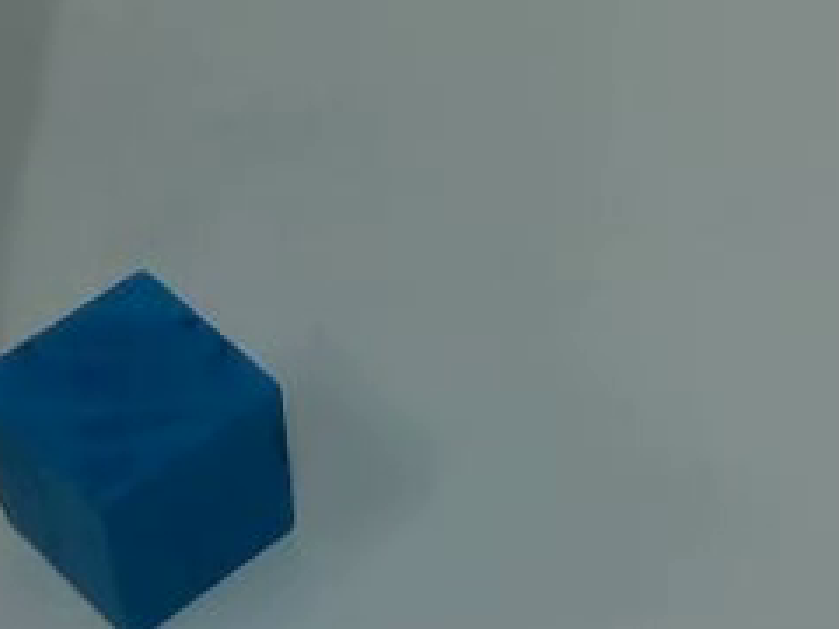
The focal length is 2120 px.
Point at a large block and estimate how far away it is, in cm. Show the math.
Position in the image: (131, 449)
Edges: (52, 326), (231, 572)
Apparent span = √((231 - 52)² + (572 - 326)²) = 304 px
Actual span ≈ 6.7 cm
Depth = focal length × actual span / apparent span = 2120 × 6.7 / 304 = 46.7 cm
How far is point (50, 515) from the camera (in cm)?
45.9
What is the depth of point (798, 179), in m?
0.56
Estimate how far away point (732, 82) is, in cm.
58.3
